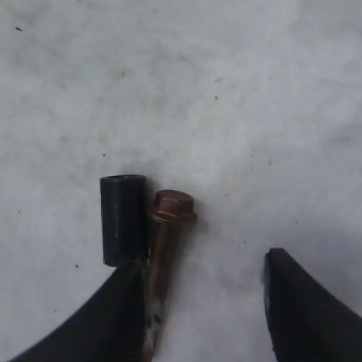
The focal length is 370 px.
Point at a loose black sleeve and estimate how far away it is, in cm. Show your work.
Location: (124, 219)
Edges: (101, 221), (148, 219)
Size in pixels = sqrt((148 - 101)**2 + (221 - 219)**2) = 47 px
True size ~ 1.7 cm
Depth = focal length * true size / size in pixels = 370 * 1.7 / 47 = 13.4 cm
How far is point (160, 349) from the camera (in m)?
0.155
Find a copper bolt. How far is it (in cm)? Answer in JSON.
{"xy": [164, 248], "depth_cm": 14.1}
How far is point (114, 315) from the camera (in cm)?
8.2
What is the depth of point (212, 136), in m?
0.146
